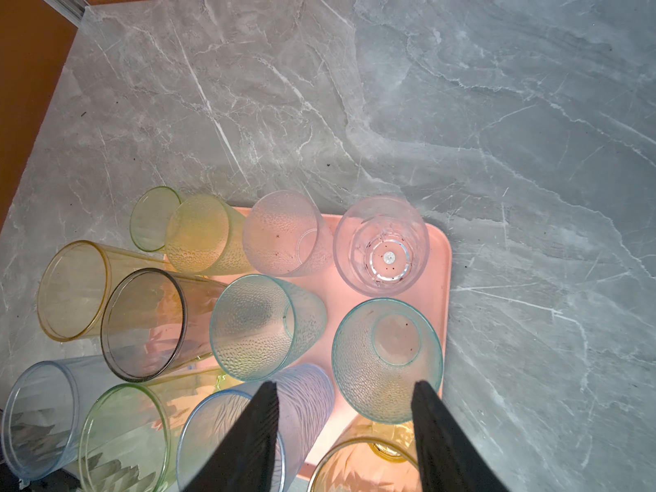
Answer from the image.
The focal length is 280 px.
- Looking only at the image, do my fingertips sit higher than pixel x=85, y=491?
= yes
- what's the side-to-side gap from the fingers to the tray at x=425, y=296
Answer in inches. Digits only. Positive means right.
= 3.2
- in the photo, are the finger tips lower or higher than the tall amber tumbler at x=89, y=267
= lower
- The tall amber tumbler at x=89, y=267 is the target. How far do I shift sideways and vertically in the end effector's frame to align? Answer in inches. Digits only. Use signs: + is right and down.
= -9.6, 1.9
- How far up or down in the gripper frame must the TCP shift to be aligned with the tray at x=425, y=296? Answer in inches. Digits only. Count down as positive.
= 3.9
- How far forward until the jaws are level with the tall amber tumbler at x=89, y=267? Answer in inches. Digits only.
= 6.0
